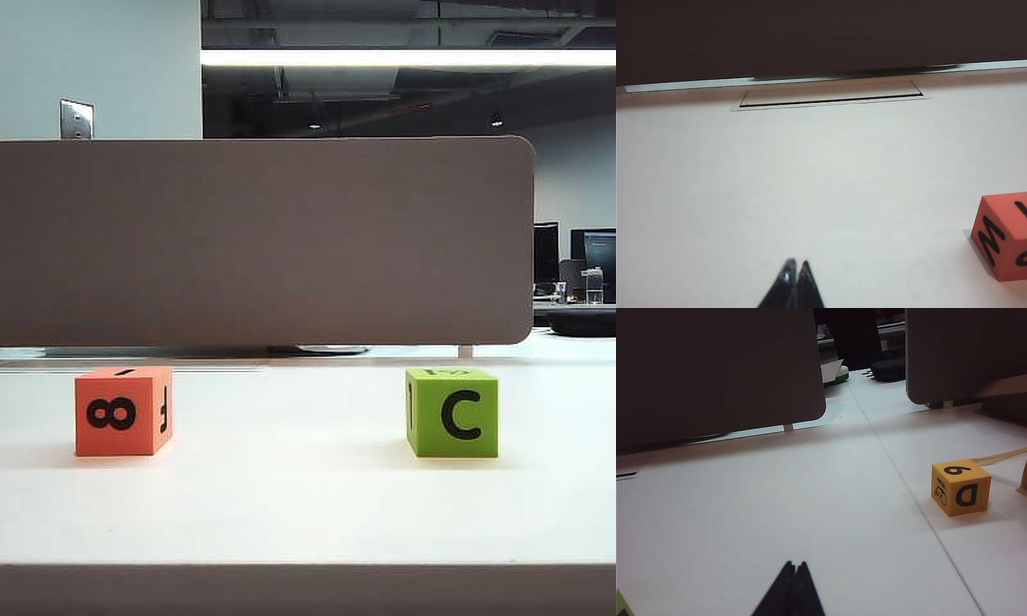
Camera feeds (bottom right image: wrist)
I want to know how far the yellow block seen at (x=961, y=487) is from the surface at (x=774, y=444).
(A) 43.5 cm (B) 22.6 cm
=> A
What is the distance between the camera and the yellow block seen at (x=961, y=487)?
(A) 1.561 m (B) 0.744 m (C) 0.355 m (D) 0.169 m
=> C
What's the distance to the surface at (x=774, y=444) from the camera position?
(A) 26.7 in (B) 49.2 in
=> A
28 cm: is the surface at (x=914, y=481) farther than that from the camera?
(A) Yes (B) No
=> A
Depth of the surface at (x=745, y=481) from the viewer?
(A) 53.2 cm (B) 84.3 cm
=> A
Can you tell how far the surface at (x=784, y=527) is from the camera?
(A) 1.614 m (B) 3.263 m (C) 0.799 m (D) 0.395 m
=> D
